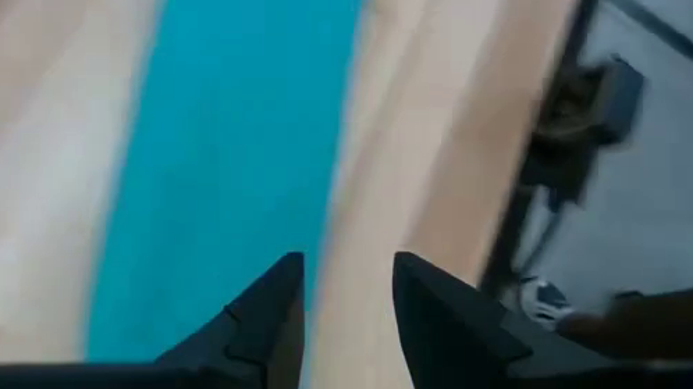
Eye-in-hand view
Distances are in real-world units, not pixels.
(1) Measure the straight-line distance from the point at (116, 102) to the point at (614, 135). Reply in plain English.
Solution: The point at (116, 102) and the point at (614, 135) sit about 10.5 in from each other.
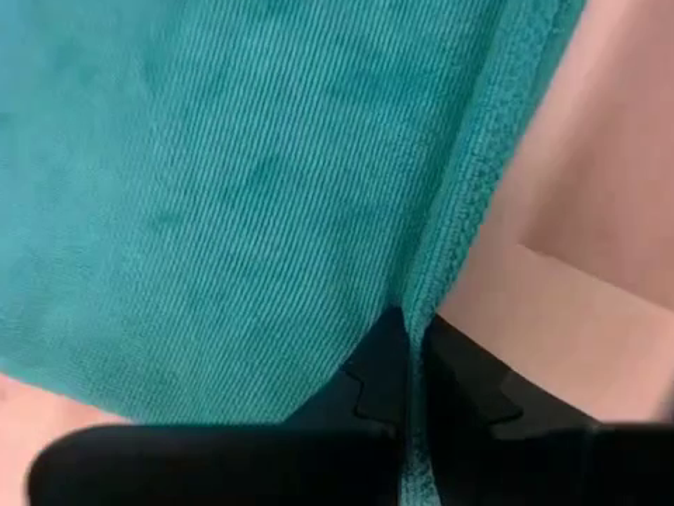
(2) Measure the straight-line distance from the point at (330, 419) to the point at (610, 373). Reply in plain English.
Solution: The point at (330, 419) and the point at (610, 373) sit about 3.1 in from each other.
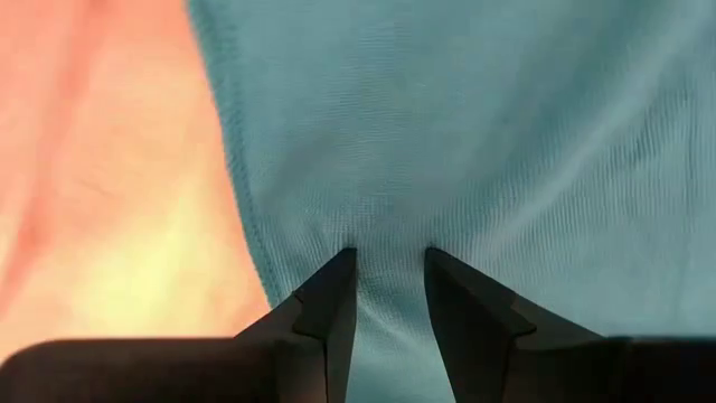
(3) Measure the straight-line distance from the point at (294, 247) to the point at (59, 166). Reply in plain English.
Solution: The point at (294, 247) and the point at (59, 166) sit about 3.1 in from each other.
